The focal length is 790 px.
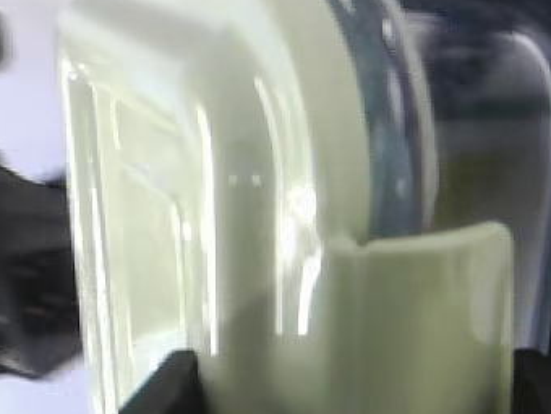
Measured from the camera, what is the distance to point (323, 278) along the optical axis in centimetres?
8.6

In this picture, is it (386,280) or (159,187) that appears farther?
(159,187)

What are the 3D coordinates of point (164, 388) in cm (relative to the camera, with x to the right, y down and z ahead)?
(-1.4, 2.3, 10.2)

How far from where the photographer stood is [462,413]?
3.66 inches

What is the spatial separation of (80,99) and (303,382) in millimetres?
78

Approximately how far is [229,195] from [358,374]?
0.083ft

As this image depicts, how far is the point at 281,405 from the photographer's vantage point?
95mm

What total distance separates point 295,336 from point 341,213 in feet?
0.053

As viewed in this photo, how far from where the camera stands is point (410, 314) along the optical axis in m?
0.087

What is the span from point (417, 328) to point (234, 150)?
29mm

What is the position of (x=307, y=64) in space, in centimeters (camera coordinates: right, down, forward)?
(0.3, -1.5, 8.6)

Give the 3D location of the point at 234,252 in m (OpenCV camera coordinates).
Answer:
(-0.005, 0.005, 0.095)

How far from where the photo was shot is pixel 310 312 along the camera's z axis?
0.089 meters

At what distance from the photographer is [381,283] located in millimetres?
86

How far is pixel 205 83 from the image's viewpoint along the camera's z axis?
0.095m

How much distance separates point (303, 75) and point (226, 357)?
0.124ft

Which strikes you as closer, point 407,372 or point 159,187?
point 407,372

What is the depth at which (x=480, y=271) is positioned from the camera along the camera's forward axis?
0.089 meters

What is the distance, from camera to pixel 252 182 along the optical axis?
0.300 feet
